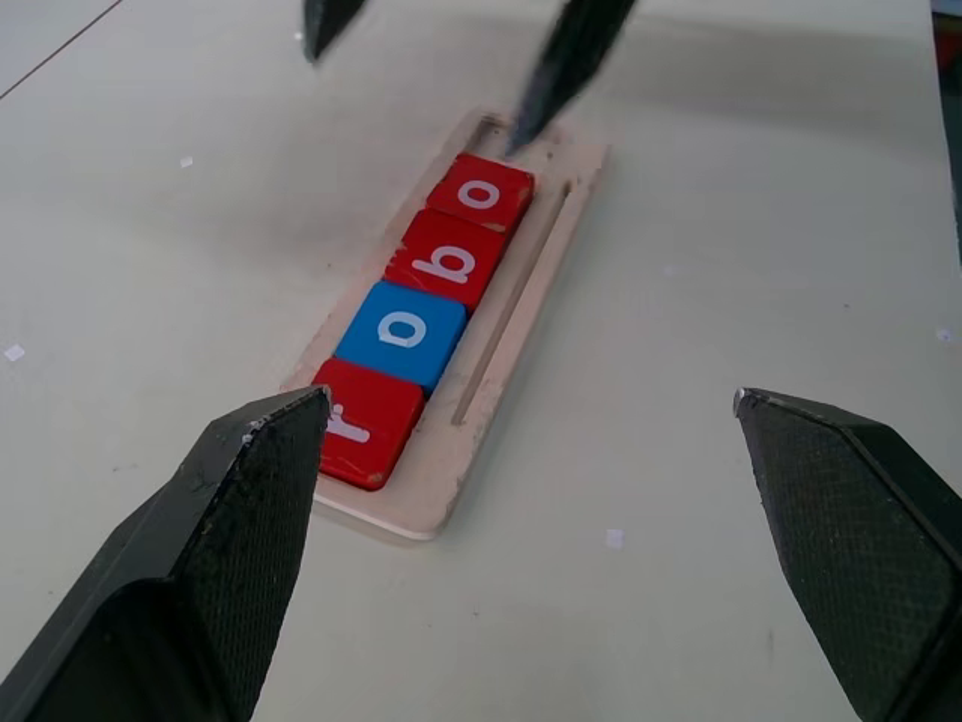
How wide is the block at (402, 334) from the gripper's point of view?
3.3 centimetres
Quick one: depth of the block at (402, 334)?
18.4 centimetres
